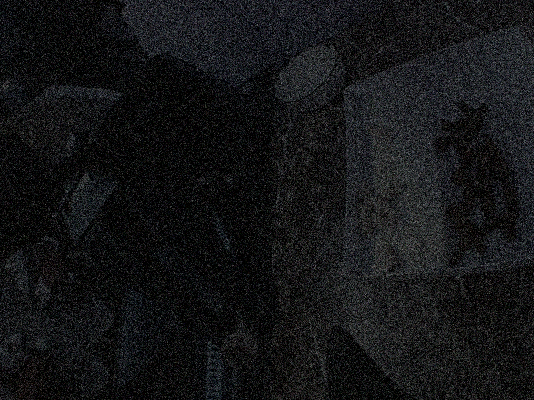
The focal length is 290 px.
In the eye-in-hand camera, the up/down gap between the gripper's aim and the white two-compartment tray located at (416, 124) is 3.9 cm up.
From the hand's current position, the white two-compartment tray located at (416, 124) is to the right.
